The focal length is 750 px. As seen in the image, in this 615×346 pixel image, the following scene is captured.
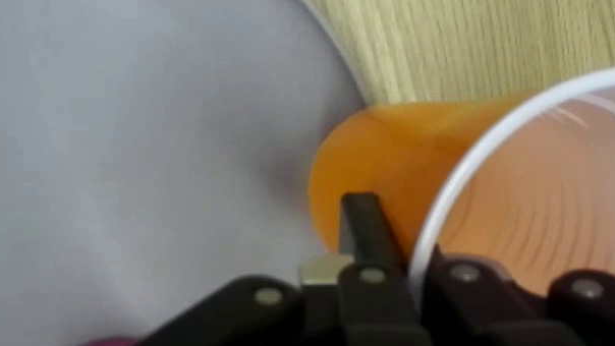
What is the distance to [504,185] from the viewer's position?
0.229 meters

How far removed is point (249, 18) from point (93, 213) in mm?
86

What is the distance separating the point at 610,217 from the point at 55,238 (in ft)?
0.565

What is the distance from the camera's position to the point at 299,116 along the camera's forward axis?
268 millimetres

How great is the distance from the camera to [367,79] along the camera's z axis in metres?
0.278

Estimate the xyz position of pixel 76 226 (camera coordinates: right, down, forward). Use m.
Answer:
(-0.080, 0.019, 0.252)

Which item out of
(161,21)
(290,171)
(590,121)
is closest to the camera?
(590,121)

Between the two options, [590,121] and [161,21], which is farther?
[161,21]

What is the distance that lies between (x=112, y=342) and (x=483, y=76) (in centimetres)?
17.1

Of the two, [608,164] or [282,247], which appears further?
[282,247]

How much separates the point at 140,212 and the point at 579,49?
18.3cm

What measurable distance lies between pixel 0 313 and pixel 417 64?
175 millimetres

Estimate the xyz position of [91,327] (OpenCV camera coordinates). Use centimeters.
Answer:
(-7.8, 5.6, 26.3)

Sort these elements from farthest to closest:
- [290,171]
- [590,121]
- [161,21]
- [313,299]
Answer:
[290,171]
[161,21]
[590,121]
[313,299]

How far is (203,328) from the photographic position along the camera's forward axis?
11.2cm

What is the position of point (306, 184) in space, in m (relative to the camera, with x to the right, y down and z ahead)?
(-0.001, 0.004, 0.276)

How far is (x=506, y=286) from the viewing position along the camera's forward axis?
129 mm

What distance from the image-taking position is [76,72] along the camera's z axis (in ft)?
0.786

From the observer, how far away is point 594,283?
126mm

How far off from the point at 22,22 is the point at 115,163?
0.055 m

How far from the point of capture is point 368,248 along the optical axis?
142 mm

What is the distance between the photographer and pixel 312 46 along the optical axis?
261mm

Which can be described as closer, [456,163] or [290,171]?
[456,163]
